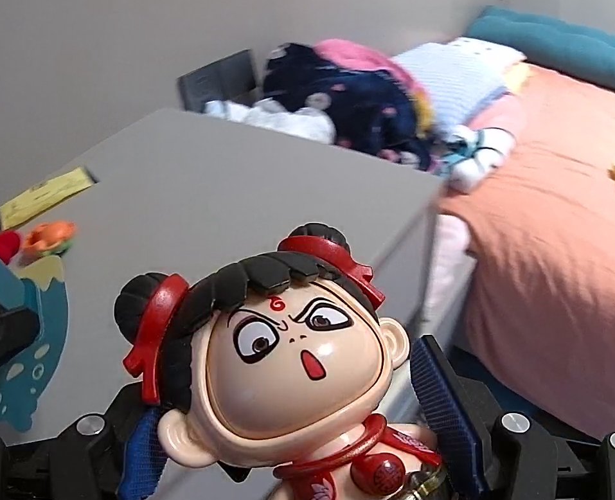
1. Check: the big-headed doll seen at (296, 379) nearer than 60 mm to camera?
no
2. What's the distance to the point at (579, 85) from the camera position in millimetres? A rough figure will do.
roughly 1264 mm
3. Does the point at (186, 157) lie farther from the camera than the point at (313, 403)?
yes
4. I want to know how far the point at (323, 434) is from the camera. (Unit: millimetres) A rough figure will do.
roughly 74 mm
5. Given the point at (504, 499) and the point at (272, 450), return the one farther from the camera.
the point at (272, 450)
